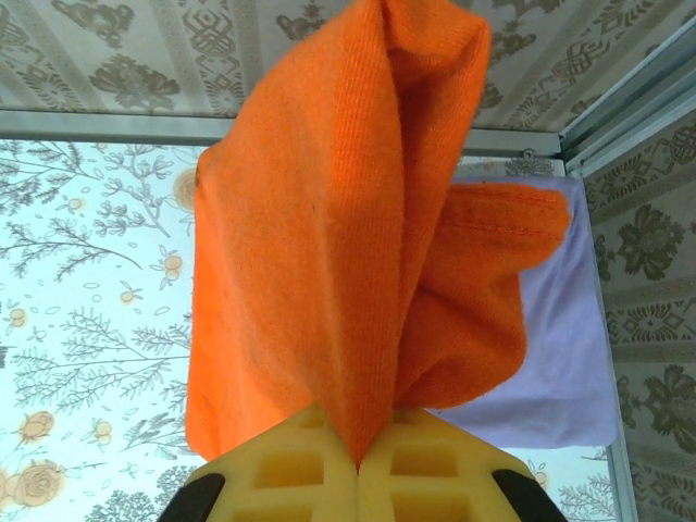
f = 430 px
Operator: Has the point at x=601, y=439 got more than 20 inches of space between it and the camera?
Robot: no
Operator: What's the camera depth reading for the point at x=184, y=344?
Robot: The depth is 12.8 inches.
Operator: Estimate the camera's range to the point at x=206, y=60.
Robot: Around 12.6 inches.
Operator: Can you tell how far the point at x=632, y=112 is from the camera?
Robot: Estimated at 14.2 inches.
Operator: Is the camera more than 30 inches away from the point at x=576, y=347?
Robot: no
